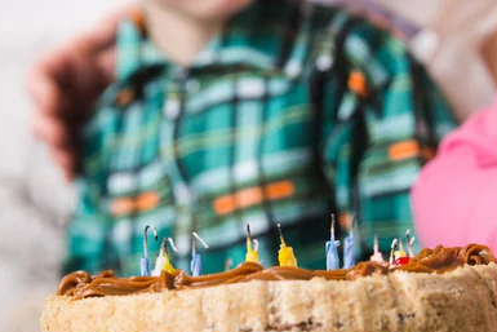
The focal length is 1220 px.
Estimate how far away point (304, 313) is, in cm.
53.6
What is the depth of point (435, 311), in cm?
54.9
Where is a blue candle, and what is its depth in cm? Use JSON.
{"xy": [332, 247], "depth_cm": 63.8}
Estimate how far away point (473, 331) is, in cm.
56.1
